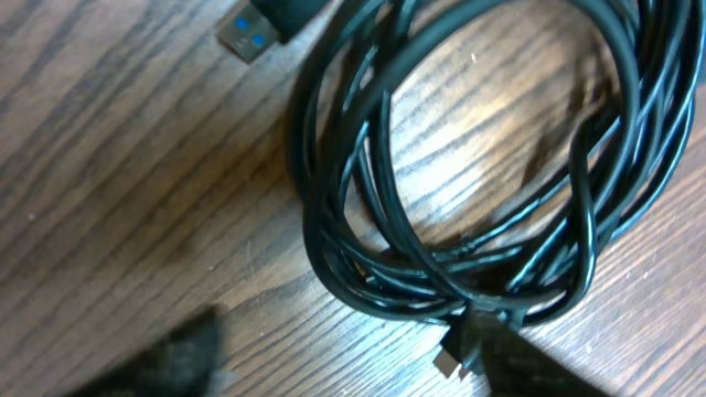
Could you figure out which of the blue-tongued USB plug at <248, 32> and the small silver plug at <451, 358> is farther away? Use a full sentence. Of the pair the blue-tongued USB plug at <248, 32> and the small silver plug at <451, 358>, the one farther out is the small silver plug.
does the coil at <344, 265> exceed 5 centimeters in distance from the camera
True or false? True.
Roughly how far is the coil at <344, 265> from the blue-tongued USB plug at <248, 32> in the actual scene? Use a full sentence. Measured point to point, the coil at <344, 265> and the blue-tongued USB plug at <248, 32> are 7.3 centimeters apart.
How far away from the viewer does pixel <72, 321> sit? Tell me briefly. The camera sees pixel <72, 321> at a depth of 11.4 centimeters.
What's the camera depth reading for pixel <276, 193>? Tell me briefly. The range from the camera to pixel <276, 193> is 11.6 centimeters.
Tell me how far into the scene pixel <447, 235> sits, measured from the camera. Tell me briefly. In camera coordinates, pixel <447, 235> has a depth of 13.3 centimeters.
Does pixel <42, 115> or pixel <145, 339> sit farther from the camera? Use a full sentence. Of pixel <42, 115> and pixel <145, 339>, the one with the larger depth is pixel <145, 339>.
